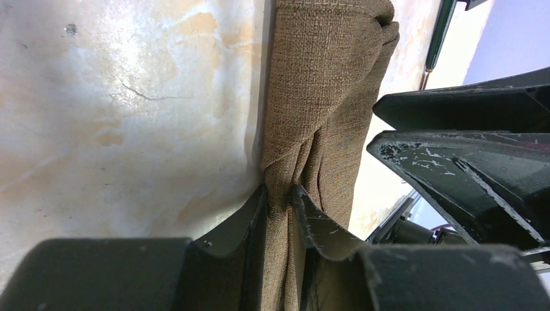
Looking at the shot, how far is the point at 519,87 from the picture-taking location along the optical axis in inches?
4.89

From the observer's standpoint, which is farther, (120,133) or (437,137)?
(437,137)

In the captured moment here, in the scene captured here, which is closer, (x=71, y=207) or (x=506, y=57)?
(x=71, y=207)

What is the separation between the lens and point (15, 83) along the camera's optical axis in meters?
0.062

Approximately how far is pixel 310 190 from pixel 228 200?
4.6cm

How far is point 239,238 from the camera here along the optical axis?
7.9cm

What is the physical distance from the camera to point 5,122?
0.063m

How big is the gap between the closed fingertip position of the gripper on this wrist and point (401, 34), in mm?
173

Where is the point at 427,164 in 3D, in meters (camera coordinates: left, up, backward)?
(-0.066, -0.004, -0.125)

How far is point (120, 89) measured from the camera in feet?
0.259

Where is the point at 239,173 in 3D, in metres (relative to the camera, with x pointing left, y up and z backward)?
(0.019, -0.009, -0.132)

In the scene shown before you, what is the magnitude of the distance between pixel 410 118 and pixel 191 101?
113 mm

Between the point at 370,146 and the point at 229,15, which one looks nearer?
the point at 229,15

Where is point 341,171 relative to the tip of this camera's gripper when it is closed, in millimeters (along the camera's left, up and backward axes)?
(-38, 9, -25)

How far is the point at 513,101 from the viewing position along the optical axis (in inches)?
5.00

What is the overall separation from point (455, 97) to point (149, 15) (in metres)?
0.134

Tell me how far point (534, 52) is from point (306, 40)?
0.686m

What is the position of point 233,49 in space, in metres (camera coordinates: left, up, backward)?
(0.017, 0.040, -0.104)

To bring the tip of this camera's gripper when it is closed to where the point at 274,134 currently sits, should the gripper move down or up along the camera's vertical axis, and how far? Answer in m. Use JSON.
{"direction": "up", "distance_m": 0.029}

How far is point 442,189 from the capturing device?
132mm

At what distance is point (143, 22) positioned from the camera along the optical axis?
7.7 cm

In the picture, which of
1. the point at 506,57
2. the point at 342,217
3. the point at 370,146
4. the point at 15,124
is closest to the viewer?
the point at 15,124

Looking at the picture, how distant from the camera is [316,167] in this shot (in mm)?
149

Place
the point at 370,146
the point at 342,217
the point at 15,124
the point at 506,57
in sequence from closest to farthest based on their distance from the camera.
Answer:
1. the point at 15,124
2. the point at 370,146
3. the point at 342,217
4. the point at 506,57

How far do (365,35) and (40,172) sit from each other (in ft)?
0.417

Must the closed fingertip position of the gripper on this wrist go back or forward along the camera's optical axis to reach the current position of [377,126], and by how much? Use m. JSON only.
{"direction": "forward", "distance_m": 0.098}
